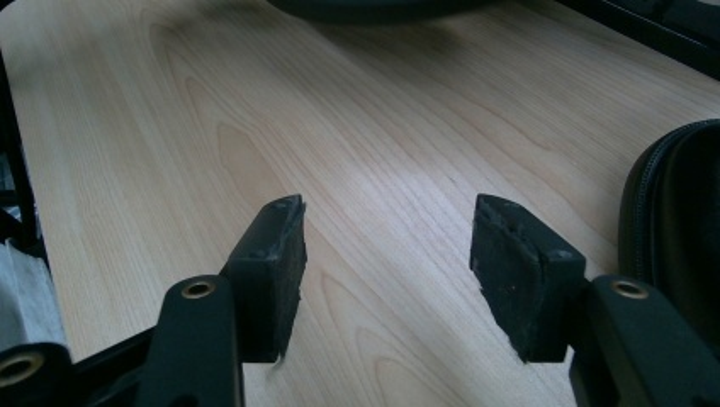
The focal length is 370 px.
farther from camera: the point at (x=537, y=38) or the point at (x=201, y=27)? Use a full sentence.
Of the point at (x=537, y=38) and the point at (x=201, y=27), the more remote from the camera is the point at (x=201, y=27).
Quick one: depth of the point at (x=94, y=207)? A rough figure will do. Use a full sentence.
By my estimate, the point at (x=94, y=207) is 0.23 m from the camera.
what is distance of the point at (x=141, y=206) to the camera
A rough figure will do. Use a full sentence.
From where the picture was taken, the point at (x=141, y=206) is about 0.22 m away.
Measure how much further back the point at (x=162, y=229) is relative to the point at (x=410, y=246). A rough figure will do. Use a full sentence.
Seen from the camera, the point at (x=162, y=229) lies further off than the point at (x=410, y=246) by about 0.03 m.
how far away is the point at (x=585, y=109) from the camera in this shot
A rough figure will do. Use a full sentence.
The camera is separated from the point at (x=585, y=109) by 0.19 m.
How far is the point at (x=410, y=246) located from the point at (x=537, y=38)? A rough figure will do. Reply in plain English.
Straight-line distance, the point at (x=410, y=246) to the point at (x=537, y=38): 0.15 m.
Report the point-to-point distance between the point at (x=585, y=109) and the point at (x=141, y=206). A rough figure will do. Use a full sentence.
The 3D distance between the point at (x=585, y=109) and the point at (x=141, y=206) comes to 0.26 m.
